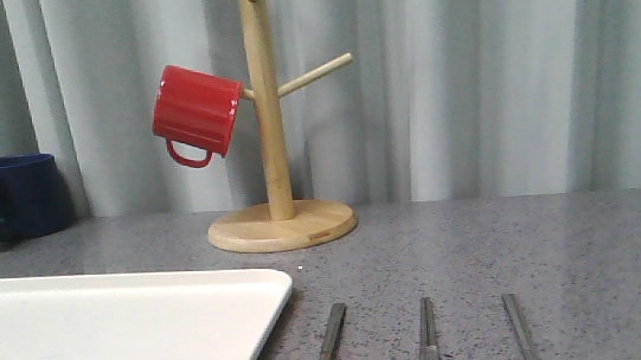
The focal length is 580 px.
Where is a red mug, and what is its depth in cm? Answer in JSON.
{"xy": [196, 102], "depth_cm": 50.9}
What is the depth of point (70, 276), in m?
0.474
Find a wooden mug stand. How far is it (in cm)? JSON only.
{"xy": [280, 225], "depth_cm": 57.4}
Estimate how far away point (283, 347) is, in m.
0.365
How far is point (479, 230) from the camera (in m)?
0.555
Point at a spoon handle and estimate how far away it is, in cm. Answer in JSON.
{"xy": [510, 300], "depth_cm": 40.5}
